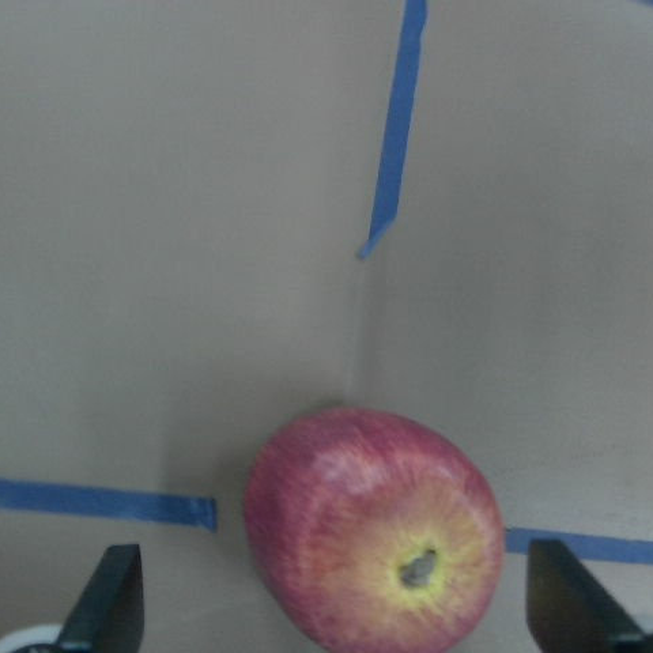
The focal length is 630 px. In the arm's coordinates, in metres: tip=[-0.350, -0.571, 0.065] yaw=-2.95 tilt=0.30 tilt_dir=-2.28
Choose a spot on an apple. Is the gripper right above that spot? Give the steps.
Apple: at (373, 531)
Where the gripper would land: (316, 542)
Gap right in the picture ≈ 0.015 m
Gap up in the picture ≈ 0.003 m
Picture right, in the arm's axes = (cos(yaw), sin(yaw)) = (cos(-2.95), sin(-2.95)) = (-0.982, -0.190)
Picture up, in the arm's axes = (-sin(yaw), cos(yaw)) = (0.190, -0.982)
Move = gap right × picture right + gap up × picture up = 0.015 × (-0.982, -0.190) + 0.003 × (0.190, -0.982) = (-0.014, -0.006) m
Goal = tip + move = (-0.350, -0.571) + (-0.014, -0.006) = (-0.364, -0.577) m
Distance to move = √((-0.014)² + (-0.006)²) = 0.015 m
Lined up (within 0.02 m)? 0.015 < 0.02, so yes
